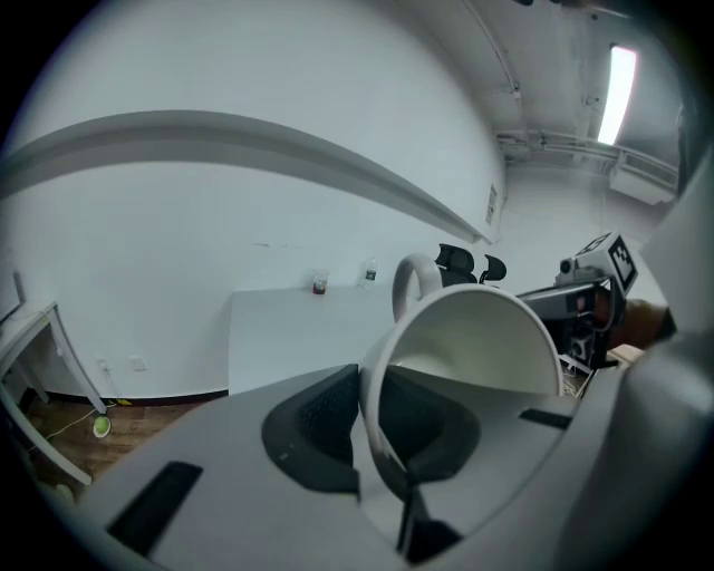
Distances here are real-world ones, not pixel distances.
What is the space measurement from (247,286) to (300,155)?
0.686 meters

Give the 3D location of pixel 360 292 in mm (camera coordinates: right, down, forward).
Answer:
(3, 47, 1037)

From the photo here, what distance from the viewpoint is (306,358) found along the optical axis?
43.9 cm

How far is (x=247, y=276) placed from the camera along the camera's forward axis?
723 mm

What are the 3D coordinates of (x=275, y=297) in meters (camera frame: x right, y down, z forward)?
(-0.406, 0.057, 0.750)

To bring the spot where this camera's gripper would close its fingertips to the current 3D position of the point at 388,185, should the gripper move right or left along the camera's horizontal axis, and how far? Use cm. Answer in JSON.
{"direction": "right", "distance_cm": 18.2}

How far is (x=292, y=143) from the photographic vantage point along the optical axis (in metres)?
0.605

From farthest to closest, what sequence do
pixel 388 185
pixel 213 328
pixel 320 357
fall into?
pixel 388 185 > pixel 213 328 > pixel 320 357

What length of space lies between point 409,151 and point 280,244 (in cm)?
92.7

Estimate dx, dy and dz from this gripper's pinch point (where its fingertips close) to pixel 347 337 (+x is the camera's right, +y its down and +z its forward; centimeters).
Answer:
(-5.4, 13.1, 46.9)

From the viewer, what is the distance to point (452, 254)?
114.5 cm

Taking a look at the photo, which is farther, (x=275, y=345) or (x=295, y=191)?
(x=295, y=191)

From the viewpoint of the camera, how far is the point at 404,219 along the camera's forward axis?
122.1 cm

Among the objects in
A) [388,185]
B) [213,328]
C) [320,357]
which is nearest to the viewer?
[320,357]

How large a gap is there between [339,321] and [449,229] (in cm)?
163.7

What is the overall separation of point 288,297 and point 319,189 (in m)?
0.571

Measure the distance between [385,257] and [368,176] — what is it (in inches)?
22.34

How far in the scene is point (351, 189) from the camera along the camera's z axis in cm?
89.1

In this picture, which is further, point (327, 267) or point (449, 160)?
point (449, 160)

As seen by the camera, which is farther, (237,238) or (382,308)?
(382,308)

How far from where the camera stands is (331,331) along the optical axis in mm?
593

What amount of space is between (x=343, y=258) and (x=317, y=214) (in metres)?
0.303

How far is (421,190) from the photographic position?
1.022 metres

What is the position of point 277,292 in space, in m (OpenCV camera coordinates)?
(-0.418, 0.038, 0.795)

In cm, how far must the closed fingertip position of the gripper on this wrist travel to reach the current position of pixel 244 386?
37.4

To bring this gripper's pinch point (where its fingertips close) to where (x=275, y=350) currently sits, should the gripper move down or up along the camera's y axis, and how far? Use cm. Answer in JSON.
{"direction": "down", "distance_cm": 13.5}

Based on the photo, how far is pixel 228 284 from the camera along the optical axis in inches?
26.69
